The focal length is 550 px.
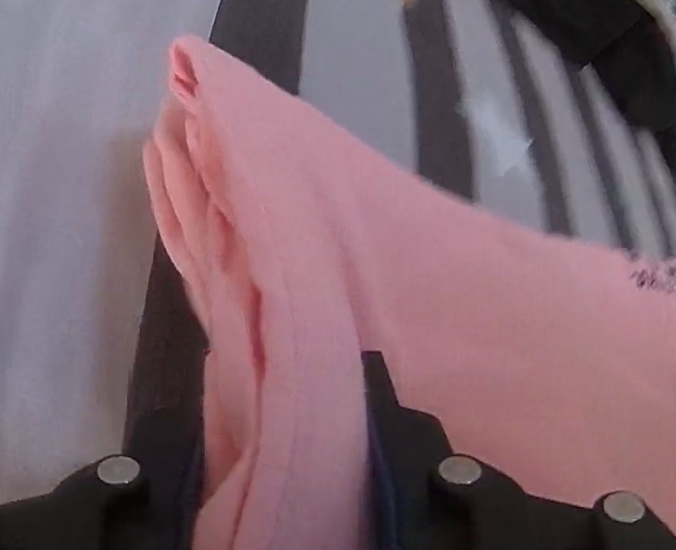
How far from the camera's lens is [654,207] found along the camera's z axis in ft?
1.430

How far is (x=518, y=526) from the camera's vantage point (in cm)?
7.1

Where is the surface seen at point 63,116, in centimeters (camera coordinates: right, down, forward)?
(-8.6, -4.9, 15.2)

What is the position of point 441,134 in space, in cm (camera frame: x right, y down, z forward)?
(5.2, -6.9, 26.6)

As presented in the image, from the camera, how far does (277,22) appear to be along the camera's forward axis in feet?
0.736

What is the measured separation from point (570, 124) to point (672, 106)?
0.861 ft

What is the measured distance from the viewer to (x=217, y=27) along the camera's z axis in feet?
0.662

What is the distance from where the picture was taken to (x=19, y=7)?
15.2 centimetres

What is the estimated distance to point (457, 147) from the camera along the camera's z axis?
270 mm

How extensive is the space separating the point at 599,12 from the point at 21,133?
0.507 metres

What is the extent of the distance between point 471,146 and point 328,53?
92 millimetres

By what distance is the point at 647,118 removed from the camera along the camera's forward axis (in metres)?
0.487

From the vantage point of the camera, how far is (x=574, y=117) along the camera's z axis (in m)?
0.384

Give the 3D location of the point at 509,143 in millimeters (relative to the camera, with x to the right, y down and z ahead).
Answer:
(101, -75, 305)

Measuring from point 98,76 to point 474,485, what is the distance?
0.164 m

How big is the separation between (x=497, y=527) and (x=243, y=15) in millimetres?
214

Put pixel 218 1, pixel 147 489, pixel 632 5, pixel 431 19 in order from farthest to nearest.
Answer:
pixel 632 5
pixel 431 19
pixel 218 1
pixel 147 489

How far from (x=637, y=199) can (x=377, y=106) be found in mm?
289

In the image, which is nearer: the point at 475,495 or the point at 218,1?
the point at 475,495

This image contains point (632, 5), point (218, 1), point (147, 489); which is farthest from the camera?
point (632, 5)

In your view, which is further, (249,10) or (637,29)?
(637,29)

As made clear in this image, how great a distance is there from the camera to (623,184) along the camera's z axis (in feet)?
1.317

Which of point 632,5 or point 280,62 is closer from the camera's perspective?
point 280,62
